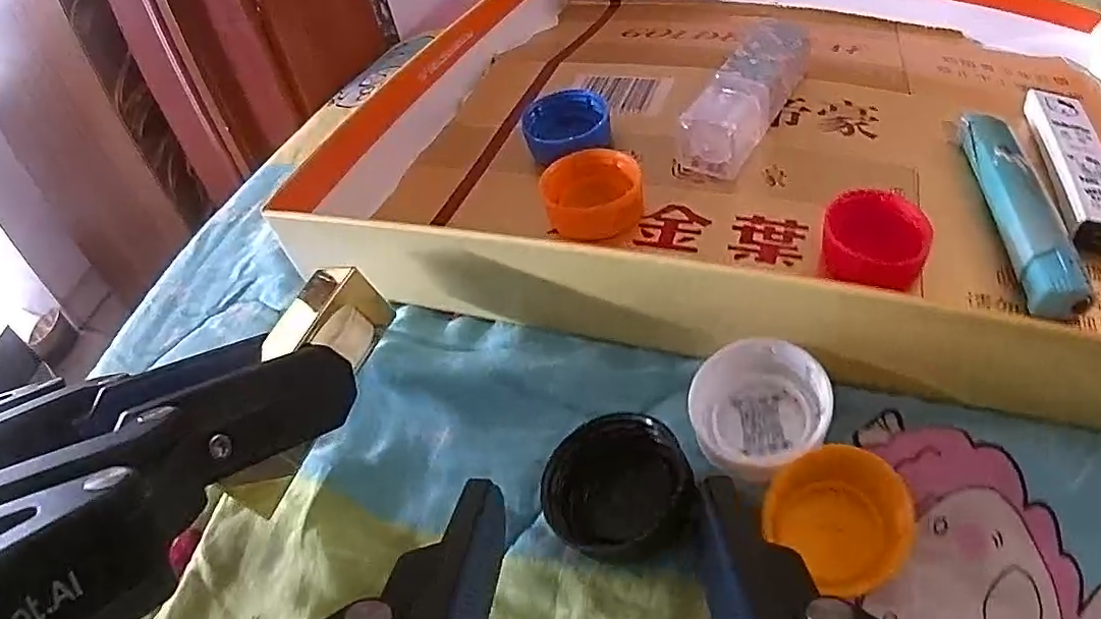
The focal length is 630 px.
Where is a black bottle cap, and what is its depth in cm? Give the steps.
Pixel: (618, 484)
Endpoints: (549, 524), (685, 456)
Span in the image = sqrt((685 - 549)^2 + (524 - 456)^2) = 152 px
True span: about 3.0 cm
Depth = focal length * true span / span in the image = 630 * 3.0 / 152 = 12.4 cm
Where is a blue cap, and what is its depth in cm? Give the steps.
Pixel: (561, 120)
Endpoints: (523, 137), (609, 111)
Span in the image = sqrt((609 - 523)^2 + (137 - 111)^2) = 90 px
True span: about 3.1 cm
Depth = focal length * true span / span in the image = 630 * 3.1 / 90 = 21.7 cm
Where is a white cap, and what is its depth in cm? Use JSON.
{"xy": [760, 401], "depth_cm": 13.5}
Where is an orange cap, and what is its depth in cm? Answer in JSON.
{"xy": [839, 506], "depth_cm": 11.6}
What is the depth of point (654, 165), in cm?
20.1
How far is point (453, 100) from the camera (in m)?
0.25
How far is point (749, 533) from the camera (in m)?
0.10
